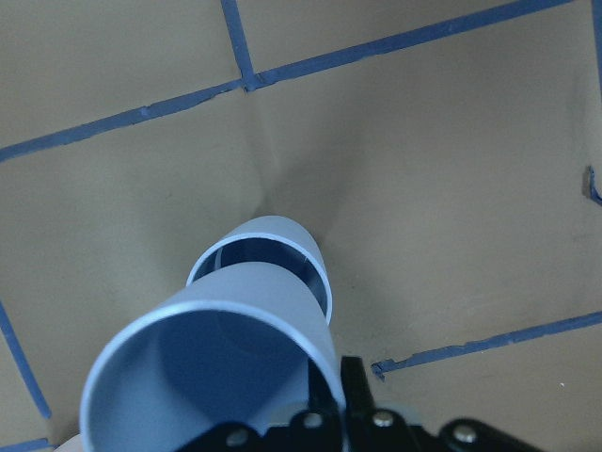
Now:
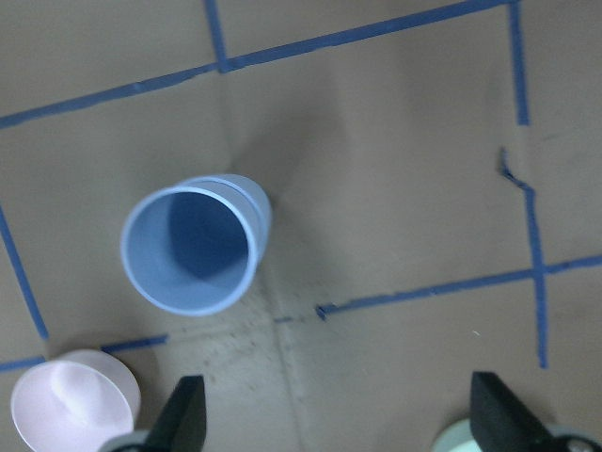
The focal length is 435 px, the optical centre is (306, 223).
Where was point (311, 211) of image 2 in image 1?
[362, 251]
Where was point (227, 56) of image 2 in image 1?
[253, 70]
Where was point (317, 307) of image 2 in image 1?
[373, 364]
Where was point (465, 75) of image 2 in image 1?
[545, 80]
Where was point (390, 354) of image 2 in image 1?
[461, 414]
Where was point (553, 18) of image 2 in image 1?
out of view
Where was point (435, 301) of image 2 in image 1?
[513, 350]
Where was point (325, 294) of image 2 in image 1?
[382, 348]
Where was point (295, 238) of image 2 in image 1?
[344, 285]
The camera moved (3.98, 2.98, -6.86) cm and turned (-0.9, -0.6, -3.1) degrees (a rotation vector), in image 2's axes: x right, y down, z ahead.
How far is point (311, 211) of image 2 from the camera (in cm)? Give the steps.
In image 1: (362, 251)
Lens distortion: small
Without the rotation = (362, 251) rotated by (0.9, 0.6, 3.1) degrees = (365, 247)
Disparity in x = 365 - 311 = 54 px
Pixels from centre = 365 - 306 = 59 px
Depth = (focal length * move right - pixels from centre * move ahead) / disparity = (435 * 3.98 - 59 * (-6.86)) / 54 = (1731.3 - (-404.74)) / 54 = 2136.04 / 54 = 39.6 cm
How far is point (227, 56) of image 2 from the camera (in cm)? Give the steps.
In image 1: (253, 70)
Lens distortion: small
Without the rotation = (253, 70) rotated by (0.9, 0.6, 3.1) degrees = (266, 60)
Disparity in x = 266 - 227 = 39 px
Pixels from centre = 266 - 306 = -40 px
Depth = (focal length * move right - pixels from centre * move ahead) / disparity = (435 * 3.98 - (-40) * (-6.86)) / 39 = (1731.3 - 274.4) / 39 = 1456.9 / 39 = 37.4 cm
